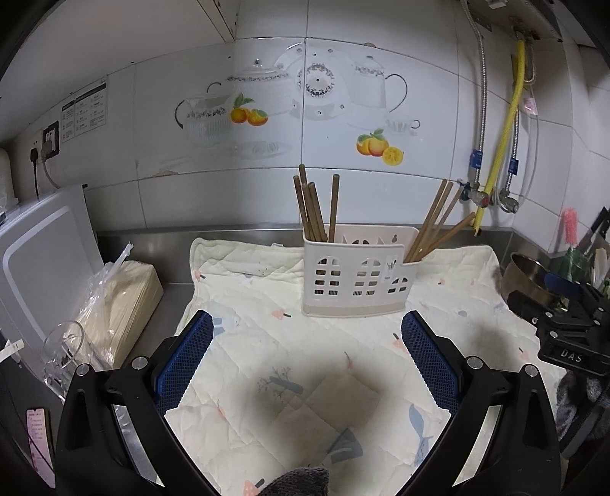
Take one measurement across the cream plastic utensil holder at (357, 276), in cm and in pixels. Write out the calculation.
True size ≈ 15.5 cm
Opposite edges: (359, 316), (362, 225)
Apparent size = sqrt((362 - 359)^2 + (316 - 225)^2) = 91 px
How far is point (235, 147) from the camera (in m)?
0.374
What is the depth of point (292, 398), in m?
0.252
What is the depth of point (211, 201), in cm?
41.5
